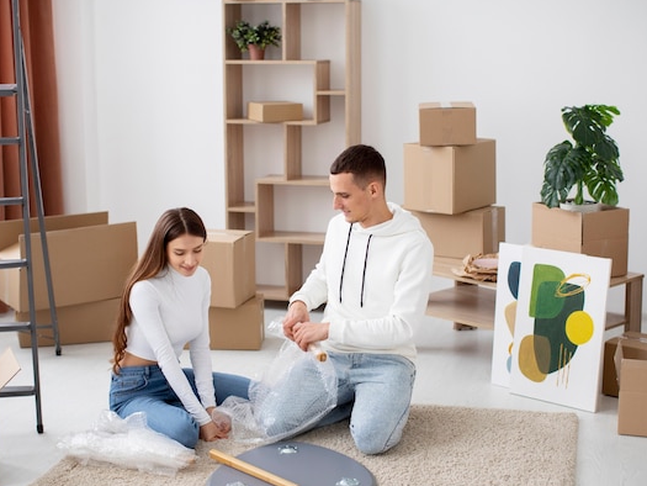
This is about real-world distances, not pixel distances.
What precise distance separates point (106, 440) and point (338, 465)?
706mm

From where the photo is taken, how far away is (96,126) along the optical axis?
5397 mm

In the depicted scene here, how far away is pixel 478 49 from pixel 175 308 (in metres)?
2.25

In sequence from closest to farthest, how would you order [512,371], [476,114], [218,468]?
[218,468], [512,371], [476,114]

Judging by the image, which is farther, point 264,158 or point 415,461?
point 264,158

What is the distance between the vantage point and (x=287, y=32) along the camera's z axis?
4.88 metres

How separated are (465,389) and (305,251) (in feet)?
5.28

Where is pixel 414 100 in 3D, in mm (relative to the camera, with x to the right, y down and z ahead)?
(435, -680, 4984)

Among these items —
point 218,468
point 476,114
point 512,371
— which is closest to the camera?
point 218,468

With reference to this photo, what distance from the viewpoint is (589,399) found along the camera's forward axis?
3617 millimetres

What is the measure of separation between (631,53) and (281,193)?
179 cm

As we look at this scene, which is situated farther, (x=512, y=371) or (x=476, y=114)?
(x=476, y=114)

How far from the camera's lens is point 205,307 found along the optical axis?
341 cm

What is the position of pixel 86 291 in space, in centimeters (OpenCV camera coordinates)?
(-100, 21, 440)

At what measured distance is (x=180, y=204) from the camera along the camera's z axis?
538cm

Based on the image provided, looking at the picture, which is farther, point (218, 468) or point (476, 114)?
point (476, 114)

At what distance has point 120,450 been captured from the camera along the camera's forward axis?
3105 mm

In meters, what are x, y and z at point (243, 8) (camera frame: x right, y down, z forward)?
(-0.39, -1.14, 5.07)

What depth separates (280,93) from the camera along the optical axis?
5123 millimetres

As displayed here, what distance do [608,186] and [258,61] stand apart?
1.79 m

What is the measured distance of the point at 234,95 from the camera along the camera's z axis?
5.07 m

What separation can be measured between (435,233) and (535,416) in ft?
3.97

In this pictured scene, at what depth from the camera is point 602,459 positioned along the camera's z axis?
3.22m
